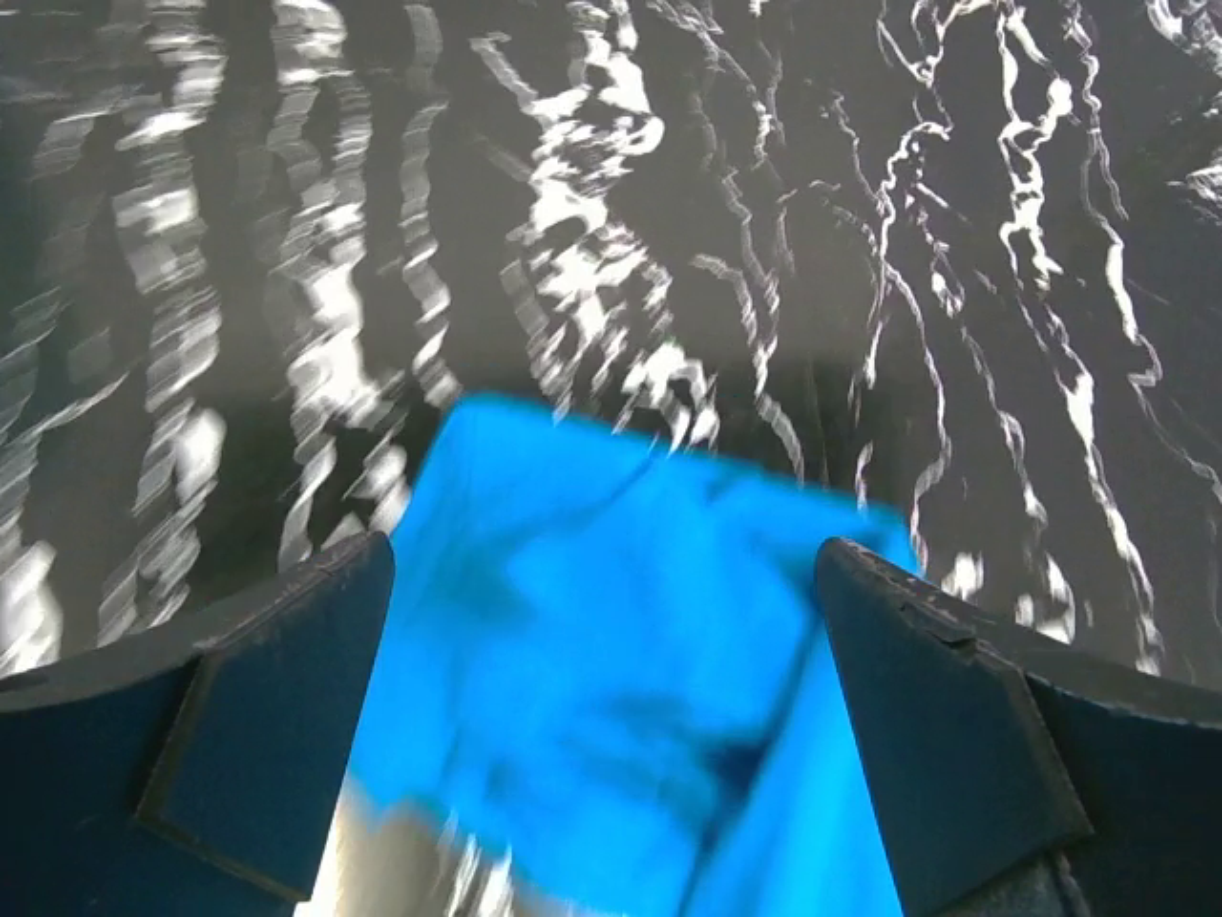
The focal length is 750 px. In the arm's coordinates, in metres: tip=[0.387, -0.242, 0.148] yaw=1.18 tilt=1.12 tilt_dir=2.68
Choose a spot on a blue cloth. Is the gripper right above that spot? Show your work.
Blue cloth: pixel (604, 688)
Spot straight below the gripper: (558, 600)
Offset right in the picture ≈ 0.016 m
Offset up in the picture ≈ -0.029 m
Picture right, in the arm's axes = (cos(yaw), sin(yaw)) = (cos(1.18), sin(1.18)) = (0.381, 0.925)
Picture up, in the arm's axes = (-sin(yaw), cos(yaw)) = (-0.925, 0.381)
Move = offset right · picture right + offset up · picture up = 0.016 · (0.381, 0.925) + (-0.029) · (-0.925, 0.381) = (0.033, 0.004) m
New position = tip + move = (0.387, -0.242) + (0.033, 0.004) = (0.420, -0.238) m
Length of the move = √(0.033² + 0.004²) = 0.033 m
Lined up (within 0.02 m)? 0.033 ≥ 0.02, so no
